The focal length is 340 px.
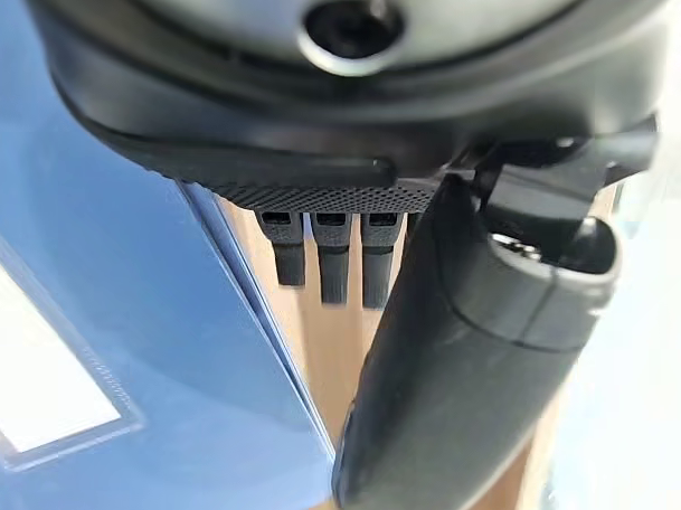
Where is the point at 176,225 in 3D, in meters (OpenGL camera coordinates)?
(-0.060, 0.011, -0.129)

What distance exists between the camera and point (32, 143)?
0.368ft

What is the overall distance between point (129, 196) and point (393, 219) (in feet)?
0.300

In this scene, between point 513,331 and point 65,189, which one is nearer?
point 513,331

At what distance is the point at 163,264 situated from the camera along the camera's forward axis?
13.5 centimetres

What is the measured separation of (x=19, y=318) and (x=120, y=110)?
13.1cm

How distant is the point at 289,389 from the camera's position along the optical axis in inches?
6.65

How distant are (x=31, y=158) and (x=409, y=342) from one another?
0.131 m

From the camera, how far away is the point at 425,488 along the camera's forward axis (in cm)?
7.3

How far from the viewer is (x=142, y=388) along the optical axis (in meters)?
0.157

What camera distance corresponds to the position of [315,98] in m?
0.047

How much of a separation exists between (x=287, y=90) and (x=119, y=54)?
0.84 inches

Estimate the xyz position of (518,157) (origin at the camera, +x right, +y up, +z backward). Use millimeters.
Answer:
(27, 15, -51)

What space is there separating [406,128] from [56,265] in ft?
0.462

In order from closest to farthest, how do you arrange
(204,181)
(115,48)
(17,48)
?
(115,48), (204,181), (17,48)

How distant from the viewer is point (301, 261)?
153mm

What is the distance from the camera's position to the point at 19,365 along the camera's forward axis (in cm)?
14.4

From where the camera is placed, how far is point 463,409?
6.0 centimetres

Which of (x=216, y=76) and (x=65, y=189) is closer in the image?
(x=216, y=76)

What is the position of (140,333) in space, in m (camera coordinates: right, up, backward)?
(-0.084, -0.033, -0.147)

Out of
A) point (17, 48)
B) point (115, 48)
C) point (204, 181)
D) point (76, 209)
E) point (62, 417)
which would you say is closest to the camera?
point (115, 48)

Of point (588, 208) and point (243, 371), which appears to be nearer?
point (588, 208)

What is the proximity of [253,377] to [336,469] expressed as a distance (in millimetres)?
73
